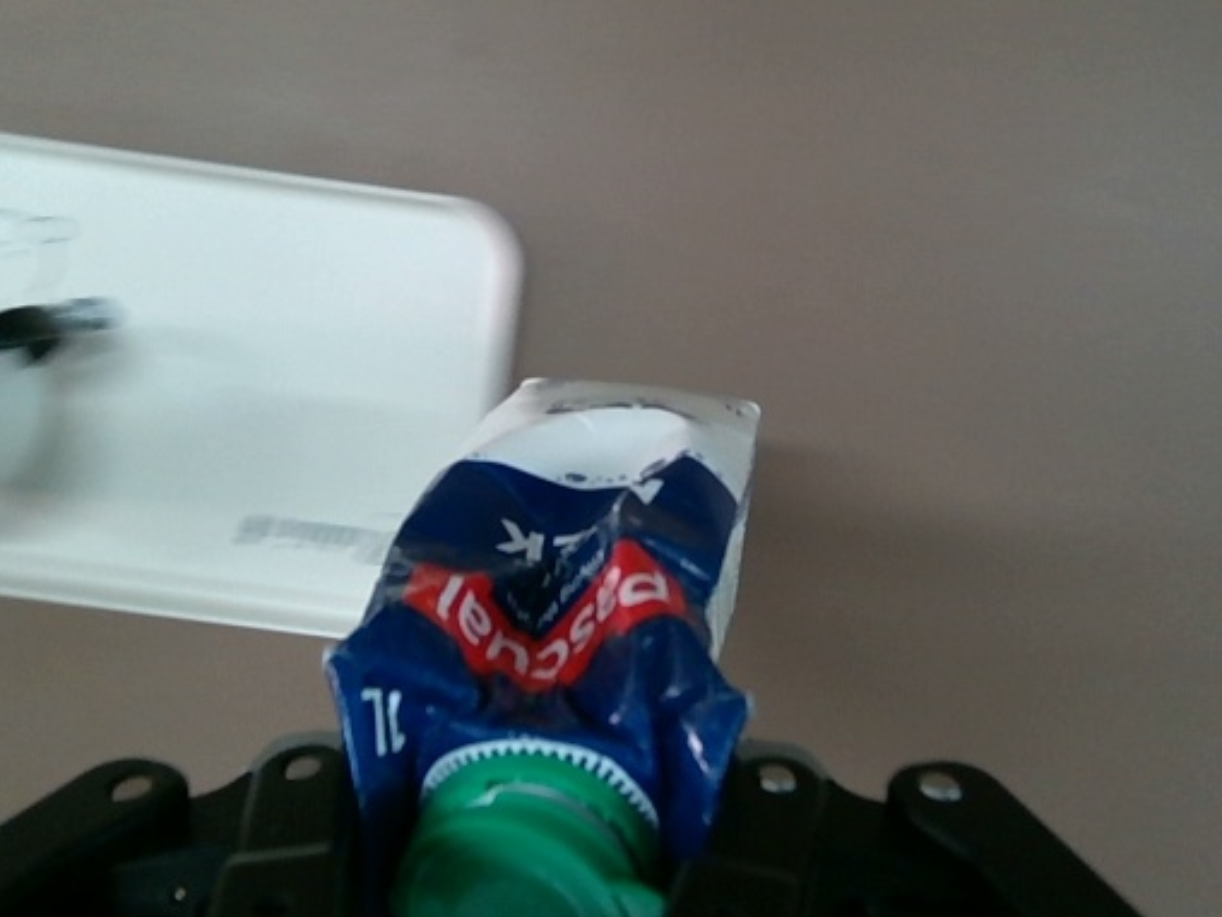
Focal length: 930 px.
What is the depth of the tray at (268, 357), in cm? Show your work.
Physical size ≈ 22.5 cm
Edge pixels: (138, 611), (194, 163)
Apparent size = √((194 - 138)² + (611 - 163)²) = 451 px
Depth = focal length × physical size / apparent size = 930 × 22.5 / 451 = 46.4 cm
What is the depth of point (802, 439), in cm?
46.4
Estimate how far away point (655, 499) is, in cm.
14.8
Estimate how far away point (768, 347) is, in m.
0.46
